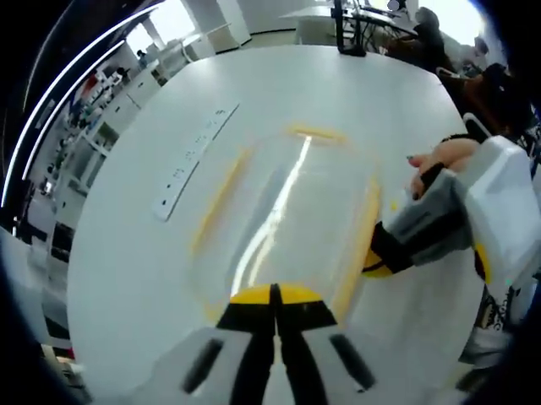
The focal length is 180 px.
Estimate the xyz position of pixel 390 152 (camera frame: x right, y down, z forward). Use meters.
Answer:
(0.184, -0.080, 0.229)

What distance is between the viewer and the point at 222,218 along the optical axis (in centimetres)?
24.5

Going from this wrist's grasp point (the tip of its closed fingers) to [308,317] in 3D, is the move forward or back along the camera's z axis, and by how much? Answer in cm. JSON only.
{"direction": "back", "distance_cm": 5.9}

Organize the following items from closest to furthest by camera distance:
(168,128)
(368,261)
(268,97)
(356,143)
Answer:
(368,261) < (356,143) < (268,97) < (168,128)

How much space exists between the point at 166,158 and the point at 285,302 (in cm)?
38.9

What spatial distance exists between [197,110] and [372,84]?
0.444 m

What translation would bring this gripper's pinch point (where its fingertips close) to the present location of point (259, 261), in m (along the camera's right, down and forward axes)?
(-0.016, 0.021, 0.086)

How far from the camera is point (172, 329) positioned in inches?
7.41

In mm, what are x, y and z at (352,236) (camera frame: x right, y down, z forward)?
(94, 40, 197)

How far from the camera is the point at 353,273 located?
0.180 metres

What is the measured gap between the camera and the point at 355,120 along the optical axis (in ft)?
0.878

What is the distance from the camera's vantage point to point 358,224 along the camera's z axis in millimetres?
201

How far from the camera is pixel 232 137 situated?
0.307 meters

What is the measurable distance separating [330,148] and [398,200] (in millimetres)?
165

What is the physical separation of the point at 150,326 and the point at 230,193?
0.279m

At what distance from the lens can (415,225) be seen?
0.094 meters

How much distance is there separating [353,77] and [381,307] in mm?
474

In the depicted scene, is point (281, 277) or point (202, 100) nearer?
point (281, 277)

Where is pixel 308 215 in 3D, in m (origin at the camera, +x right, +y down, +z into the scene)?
(0.042, 0.016, 0.220)

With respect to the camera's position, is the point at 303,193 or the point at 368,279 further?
the point at 303,193

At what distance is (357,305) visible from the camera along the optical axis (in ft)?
0.534

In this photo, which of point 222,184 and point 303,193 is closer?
point 303,193

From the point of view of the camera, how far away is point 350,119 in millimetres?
270

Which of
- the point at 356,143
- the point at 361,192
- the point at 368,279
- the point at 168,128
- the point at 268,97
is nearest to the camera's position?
the point at 368,279

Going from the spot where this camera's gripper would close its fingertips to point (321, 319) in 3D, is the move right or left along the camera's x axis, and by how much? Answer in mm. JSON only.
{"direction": "right", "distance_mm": 23}

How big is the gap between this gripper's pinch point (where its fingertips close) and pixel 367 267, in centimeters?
8.6

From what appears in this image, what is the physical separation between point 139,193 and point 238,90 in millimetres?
348
